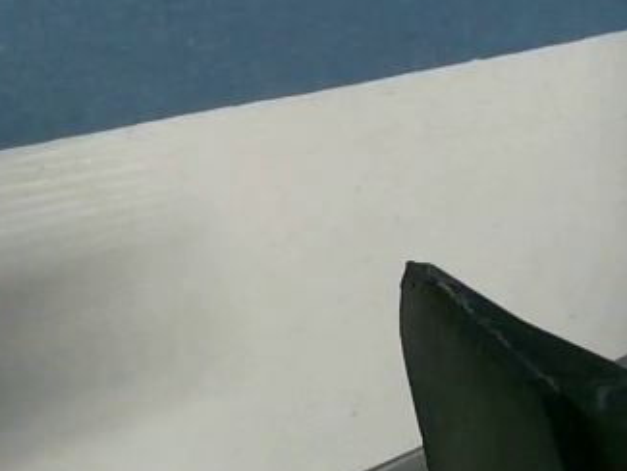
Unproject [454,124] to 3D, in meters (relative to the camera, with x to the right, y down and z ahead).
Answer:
(0.068, -0.055, 0.382)

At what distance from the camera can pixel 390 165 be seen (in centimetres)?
36.6

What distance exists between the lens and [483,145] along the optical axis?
1.299 feet

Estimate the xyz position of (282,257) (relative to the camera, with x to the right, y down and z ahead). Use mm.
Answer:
(-15, 10, 346)

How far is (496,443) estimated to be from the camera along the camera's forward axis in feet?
0.338

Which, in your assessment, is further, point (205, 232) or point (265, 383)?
point (265, 383)

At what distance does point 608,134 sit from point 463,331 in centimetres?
36.9

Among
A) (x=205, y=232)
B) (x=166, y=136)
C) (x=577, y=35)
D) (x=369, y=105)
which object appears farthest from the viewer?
(x=577, y=35)

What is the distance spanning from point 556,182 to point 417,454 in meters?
0.167

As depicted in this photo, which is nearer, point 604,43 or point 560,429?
point 560,429

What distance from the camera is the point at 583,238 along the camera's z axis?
46.0 cm

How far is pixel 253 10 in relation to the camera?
11.92 inches

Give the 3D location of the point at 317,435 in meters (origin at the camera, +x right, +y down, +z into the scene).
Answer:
(0.001, 0.099, 0.387)

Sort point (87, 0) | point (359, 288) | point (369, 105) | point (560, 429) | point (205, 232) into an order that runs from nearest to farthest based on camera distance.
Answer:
point (560, 429) → point (87, 0) → point (205, 232) → point (369, 105) → point (359, 288)

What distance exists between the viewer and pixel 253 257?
13.29 inches

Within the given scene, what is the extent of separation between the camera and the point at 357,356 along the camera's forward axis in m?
0.388

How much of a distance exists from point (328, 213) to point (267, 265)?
38 mm

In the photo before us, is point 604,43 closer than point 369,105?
No

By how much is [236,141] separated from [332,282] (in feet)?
0.292

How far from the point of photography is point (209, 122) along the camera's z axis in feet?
1.009

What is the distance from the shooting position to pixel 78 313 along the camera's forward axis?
0.298 meters

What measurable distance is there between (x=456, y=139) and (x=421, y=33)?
0.193 feet

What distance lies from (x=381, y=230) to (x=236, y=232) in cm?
7.9
